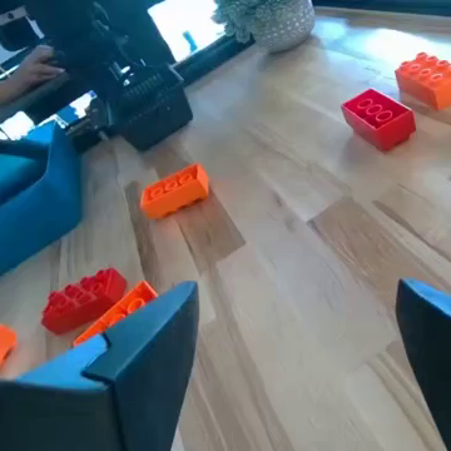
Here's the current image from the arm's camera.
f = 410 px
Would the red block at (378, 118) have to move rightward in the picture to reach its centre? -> no
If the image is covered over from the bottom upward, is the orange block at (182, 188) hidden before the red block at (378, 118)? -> yes
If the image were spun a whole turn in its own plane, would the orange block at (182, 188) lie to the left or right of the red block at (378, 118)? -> left
